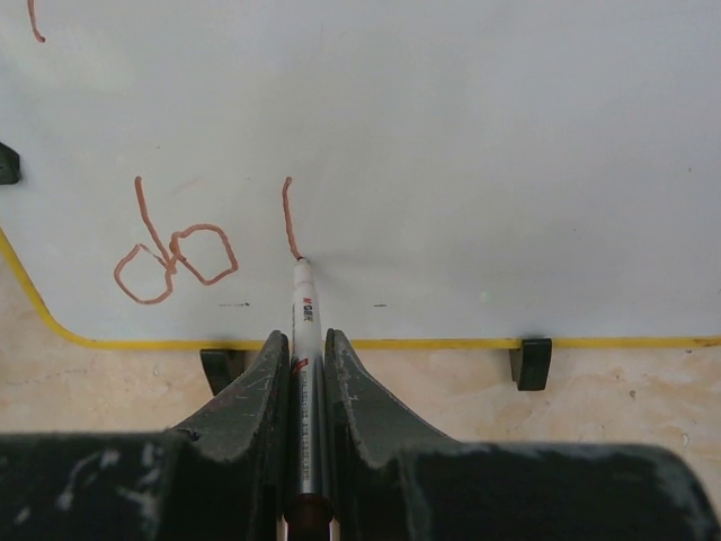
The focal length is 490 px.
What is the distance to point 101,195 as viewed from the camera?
206 mm

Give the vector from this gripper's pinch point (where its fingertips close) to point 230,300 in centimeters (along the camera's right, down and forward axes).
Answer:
(-5.1, -0.6, 9.4)

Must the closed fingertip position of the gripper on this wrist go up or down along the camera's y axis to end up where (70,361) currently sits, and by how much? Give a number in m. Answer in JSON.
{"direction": "down", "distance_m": 0.031}

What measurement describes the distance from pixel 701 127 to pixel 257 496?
19.1cm

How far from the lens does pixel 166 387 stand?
26.3 cm

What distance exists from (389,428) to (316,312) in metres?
0.091

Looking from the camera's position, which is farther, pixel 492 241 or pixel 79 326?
pixel 79 326

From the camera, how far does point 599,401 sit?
0.255 m

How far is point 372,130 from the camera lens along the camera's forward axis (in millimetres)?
182

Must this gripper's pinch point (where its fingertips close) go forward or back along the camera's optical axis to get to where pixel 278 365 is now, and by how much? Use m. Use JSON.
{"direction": "back", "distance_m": 0.036}

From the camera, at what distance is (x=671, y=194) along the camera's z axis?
192 millimetres

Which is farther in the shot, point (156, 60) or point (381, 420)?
point (156, 60)

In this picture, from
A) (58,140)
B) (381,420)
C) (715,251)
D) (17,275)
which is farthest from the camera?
(17,275)

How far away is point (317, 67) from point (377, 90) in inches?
0.89

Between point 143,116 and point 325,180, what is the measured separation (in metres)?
0.074

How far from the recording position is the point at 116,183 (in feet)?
0.660

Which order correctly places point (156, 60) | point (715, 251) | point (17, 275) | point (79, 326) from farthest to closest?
1. point (79, 326)
2. point (17, 275)
3. point (715, 251)
4. point (156, 60)

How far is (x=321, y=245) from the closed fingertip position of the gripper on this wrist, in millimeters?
76

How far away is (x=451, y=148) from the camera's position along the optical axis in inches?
7.24

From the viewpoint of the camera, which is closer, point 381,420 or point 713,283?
point 381,420

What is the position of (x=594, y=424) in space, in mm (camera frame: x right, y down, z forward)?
(117, 78, 252)

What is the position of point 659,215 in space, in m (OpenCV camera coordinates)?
(0.116, -0.021, 0.198)

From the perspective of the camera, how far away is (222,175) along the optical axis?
197 mm

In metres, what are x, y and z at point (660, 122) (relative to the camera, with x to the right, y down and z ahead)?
(0.103, -0.051, 0.175)

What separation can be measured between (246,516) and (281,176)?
6.25 inches

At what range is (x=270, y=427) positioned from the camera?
8.2cm

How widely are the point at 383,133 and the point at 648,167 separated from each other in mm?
98
